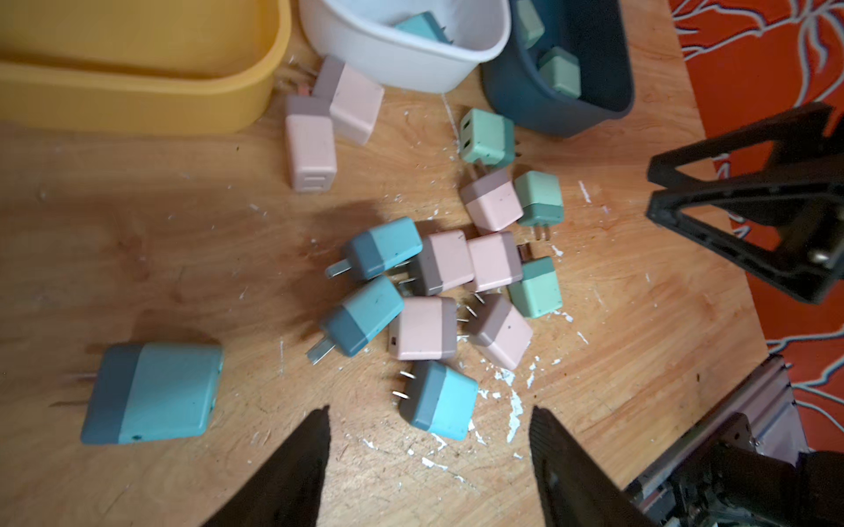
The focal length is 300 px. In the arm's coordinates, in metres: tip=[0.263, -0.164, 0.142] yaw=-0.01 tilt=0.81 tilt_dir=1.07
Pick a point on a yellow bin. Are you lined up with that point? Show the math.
Yellow bin: at (147, 66)
Spot straight below the gripper: (345, 371)
Offset right in the image ≈ -0.131 m
Offset up in the image ≈ 0.172 m
Image right, in the arm's axes = (cos(yaw), sin(yaw)) = (cos(-0.01), sin(-0.01)) = (1.000, -0.010)
Image up, in the arm's axes = (-sin(yaw), cos(yaw)) = (0.010, 1.000)
Move = offset right × image right + offset up × image up = -0.131 × (1.000, -0.010) + 0.172 × (0.010, 1.000) = (-0.129, 0.173) m
Goal = tip + move = (0.263, -0.164) + (-0.129, 0.173) = (0.134, 0.009) m
Distance to move = √((-0.129)² + 0.173²) = 0.216 m
Lined up (within 0.02 m)? 0.216 ≥ 0.02, so no
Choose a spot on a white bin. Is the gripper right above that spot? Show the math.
White bin: at (350, 30)
Spot straight below the gripper: (345, 371)
Offset right in the image ≈ -0.022 m
Offset up in the image ≈ 0.198 m
Image right, in the arm's axes = (cos(yaw), sin(yaw)) = (cos(-0.01), sin(-0.01)) = (1.000, -0.010)
Image up, in the arm's axes = (-sin(yaw), cos(yaw)) = (0.010, 1.000)
Move = offset right × image right + offset up × image up = -0.022 × (1.000, -0.010) + 0.198 × (0.010, 1.000) = (-0.020, 0.198) m
Goal = tip + move = (0.263, -0.164) + (-0.020, 0.198) = (0.243, 0.034) m
Distance to move = √((-0.020)² + 0.198²) = 0.199 m
Lined up (within 0.02 m)? 0.199 ≥ 0.02, so no
